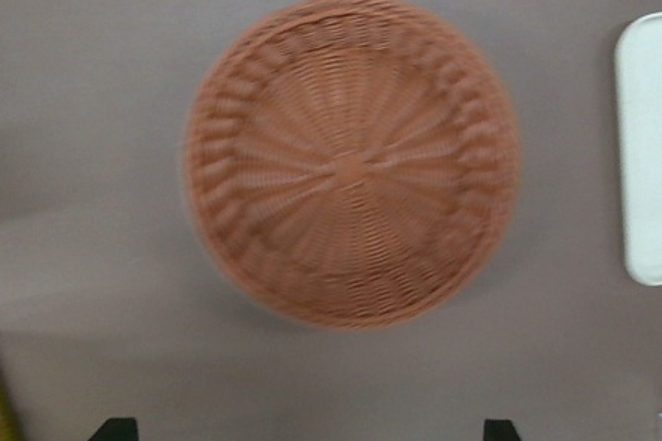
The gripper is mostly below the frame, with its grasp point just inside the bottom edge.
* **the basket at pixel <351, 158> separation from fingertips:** 40.6 centimeters.
